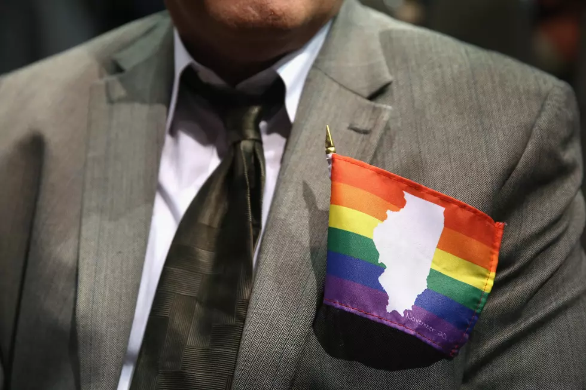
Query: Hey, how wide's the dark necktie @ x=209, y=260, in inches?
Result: Probably around 2.9 in.
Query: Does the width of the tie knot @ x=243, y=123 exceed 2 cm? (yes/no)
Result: yes
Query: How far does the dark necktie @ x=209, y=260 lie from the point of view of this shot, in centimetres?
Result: It's about 80.1 cm away.
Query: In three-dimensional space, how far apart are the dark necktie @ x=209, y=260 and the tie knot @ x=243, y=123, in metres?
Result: Roughly 0.131 m.
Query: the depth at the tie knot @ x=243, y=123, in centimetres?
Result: 83.8 cm, roughly.
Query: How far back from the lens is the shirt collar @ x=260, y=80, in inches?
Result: Depth: 33.7 in.
